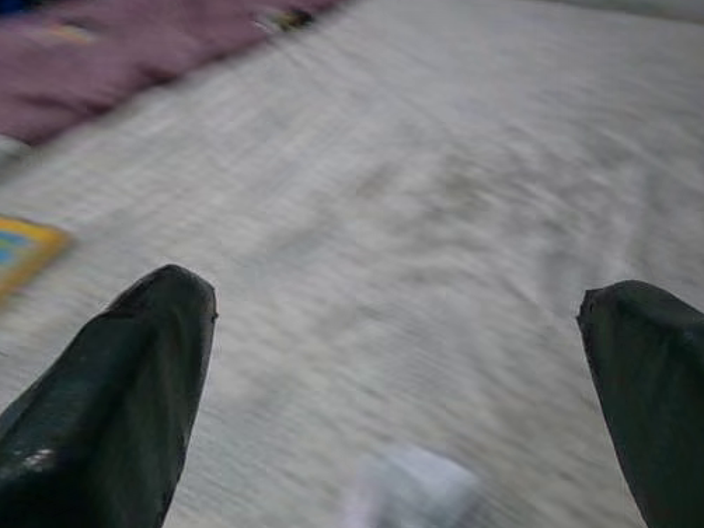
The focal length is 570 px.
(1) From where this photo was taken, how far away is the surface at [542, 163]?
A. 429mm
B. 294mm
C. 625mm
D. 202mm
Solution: C.
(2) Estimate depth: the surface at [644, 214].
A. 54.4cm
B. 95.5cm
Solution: A.
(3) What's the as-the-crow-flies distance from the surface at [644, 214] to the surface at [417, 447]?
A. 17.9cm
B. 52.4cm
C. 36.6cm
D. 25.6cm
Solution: C.
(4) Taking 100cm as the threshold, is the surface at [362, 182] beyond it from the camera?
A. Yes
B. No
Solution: B.
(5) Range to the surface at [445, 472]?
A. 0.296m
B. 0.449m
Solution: A.
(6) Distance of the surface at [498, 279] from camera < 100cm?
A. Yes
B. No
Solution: A.
